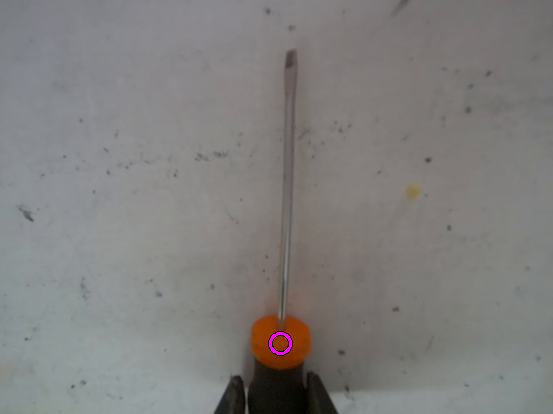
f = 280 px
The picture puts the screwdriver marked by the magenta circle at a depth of 3.4 inches.
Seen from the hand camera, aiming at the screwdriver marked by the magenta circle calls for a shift up.
